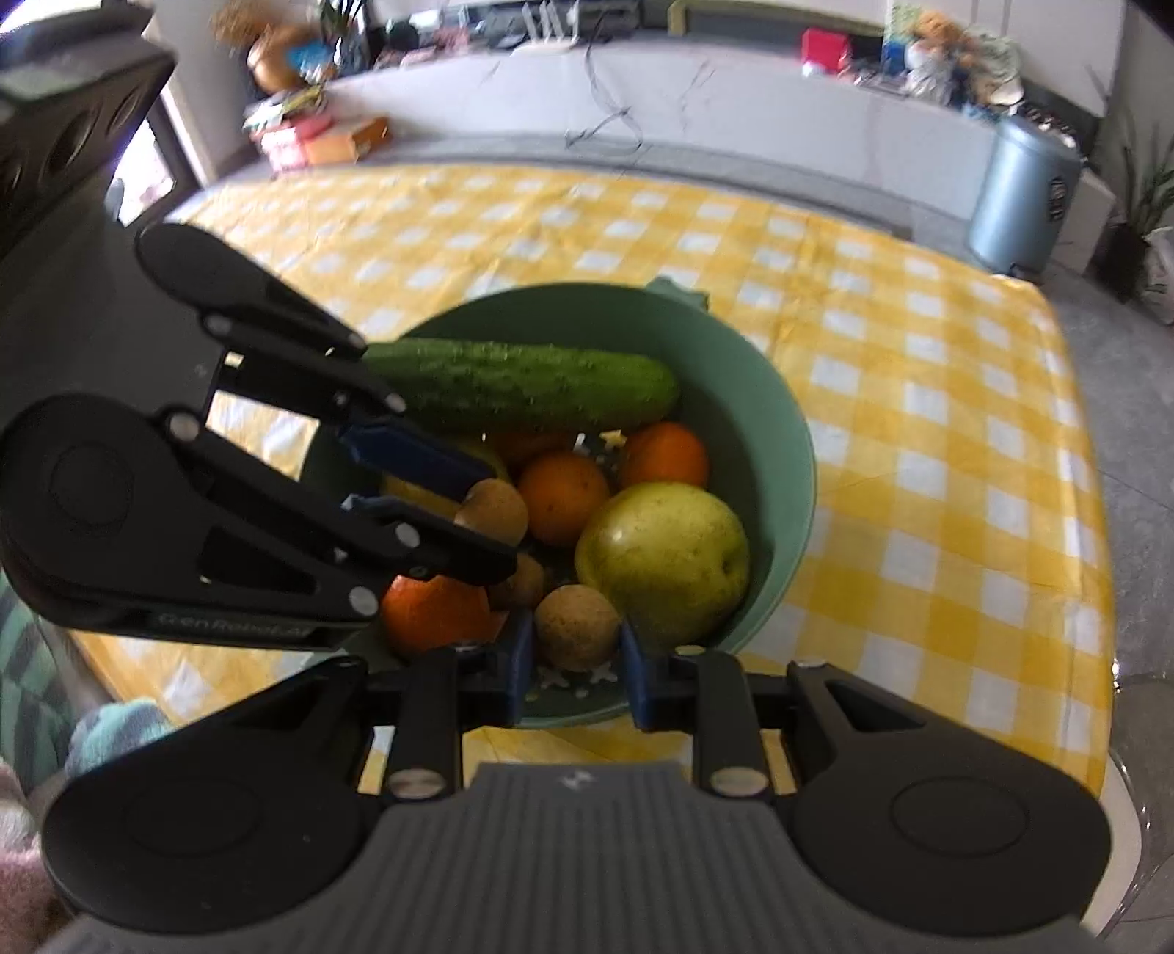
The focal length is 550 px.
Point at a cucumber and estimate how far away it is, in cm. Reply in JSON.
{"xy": [454, 385], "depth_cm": 20.5}
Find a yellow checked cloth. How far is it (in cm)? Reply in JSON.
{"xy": [952, 577], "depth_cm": 22.8}
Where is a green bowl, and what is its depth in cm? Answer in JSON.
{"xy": [735, 402], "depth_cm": 23.0}
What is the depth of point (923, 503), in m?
0.25
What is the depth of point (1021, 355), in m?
0.31
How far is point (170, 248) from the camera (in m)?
0.11
